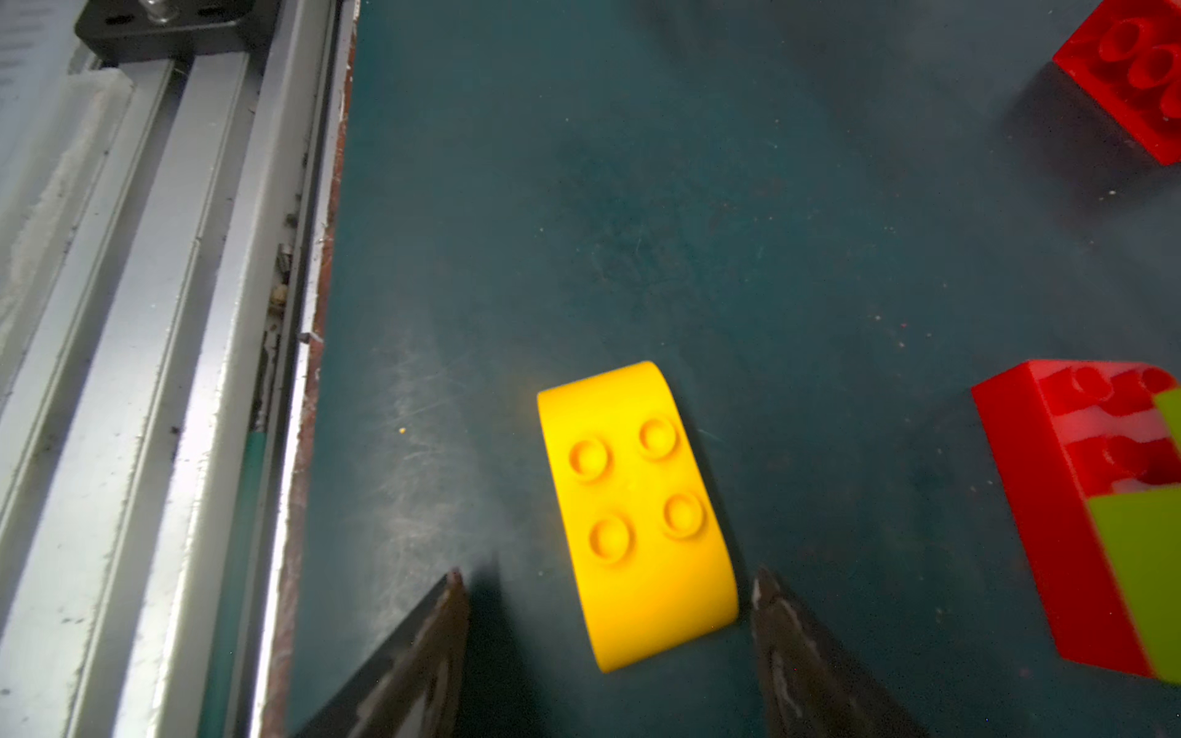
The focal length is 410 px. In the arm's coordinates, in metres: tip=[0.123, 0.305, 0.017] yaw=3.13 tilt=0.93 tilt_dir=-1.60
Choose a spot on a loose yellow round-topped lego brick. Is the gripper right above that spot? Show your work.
Loose yellow round-topped lego brick: at (632, 511)
Going straight down, the gripper lands at: (599, 599)
Gap right in the image ≈ 0.006 m
Gap up in the image ≈ 0.017 m
Image right, in the arm's axes = (cos(yaw), sin(yaw)) = (cos(3.13), sin(3.13)) = (-1.000, 0.012)
Image up, in the arm's axes = (-sin(yaw), cos(yaw)) = (-0.012, -1.000)
Move = gap right · image right + gap up · image up = 0.006 · (-1.000, 0.012) + 0.017 · (-0.012, -1.000) = (-0.006, -0.017) m
New position = tip + move = (0.123, 0.305) + (-0.006, -0.017) = (0.117, 0.288) m
Distance to move = √((-0.006)² + (-0.017)²) = 0.018 m
Lined up (within 0.02 m)? 0.018 < 0.02, so yes
